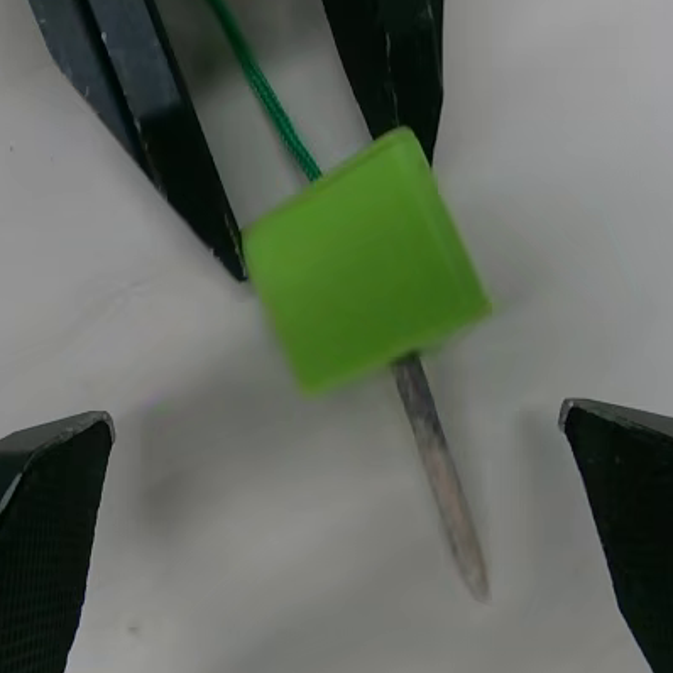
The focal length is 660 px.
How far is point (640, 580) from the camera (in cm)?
8.2
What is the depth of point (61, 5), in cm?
9.5
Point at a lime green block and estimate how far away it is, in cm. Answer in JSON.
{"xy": [364, 278], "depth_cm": 10.1}
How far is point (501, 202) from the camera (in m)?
0.123
